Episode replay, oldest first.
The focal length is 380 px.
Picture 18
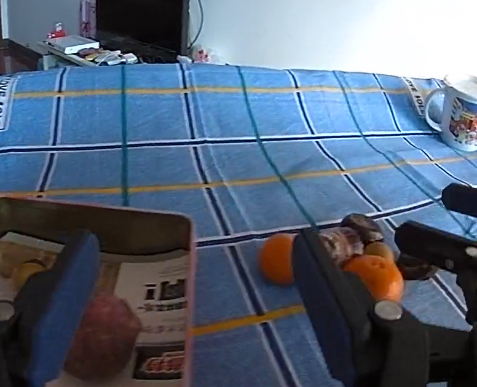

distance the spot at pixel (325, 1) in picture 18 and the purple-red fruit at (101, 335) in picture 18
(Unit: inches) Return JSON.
{"result_in": 55.6}

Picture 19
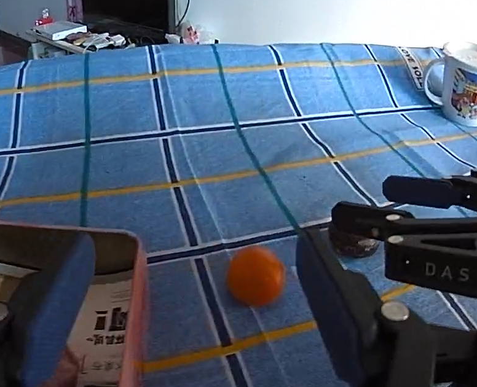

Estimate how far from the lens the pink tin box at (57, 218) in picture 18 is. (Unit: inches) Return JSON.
{"result_in": 9.4}

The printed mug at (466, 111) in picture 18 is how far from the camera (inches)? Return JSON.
{"result_in": 18.4}

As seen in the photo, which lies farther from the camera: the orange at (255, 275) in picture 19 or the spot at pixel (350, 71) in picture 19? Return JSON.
{"result": "spot at pixel (350, 71) in picture 19"}

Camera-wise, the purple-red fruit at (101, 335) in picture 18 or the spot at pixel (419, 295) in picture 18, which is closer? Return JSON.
{"result": "purple-red fruit at (101, 335) in picture 18"}

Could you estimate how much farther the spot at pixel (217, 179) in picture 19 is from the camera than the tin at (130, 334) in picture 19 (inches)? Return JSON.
{"result_in": 6.8}

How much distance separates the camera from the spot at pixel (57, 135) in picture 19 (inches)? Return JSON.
{"result_in": 13.4}

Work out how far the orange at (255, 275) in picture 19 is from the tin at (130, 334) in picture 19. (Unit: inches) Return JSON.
{"result_in": 3.3}

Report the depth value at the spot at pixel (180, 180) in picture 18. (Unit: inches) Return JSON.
{"result_in": 14.0}

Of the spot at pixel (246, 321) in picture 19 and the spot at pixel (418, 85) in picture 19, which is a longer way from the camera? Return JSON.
{"result": "spot at pixel (418, 85) in picture 19"}

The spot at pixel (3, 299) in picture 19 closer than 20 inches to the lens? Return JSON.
{"result": true}

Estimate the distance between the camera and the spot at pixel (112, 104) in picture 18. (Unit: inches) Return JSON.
{"result_in": 16.1}

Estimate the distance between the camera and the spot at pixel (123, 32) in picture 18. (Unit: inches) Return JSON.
{"result_in": 71.4}

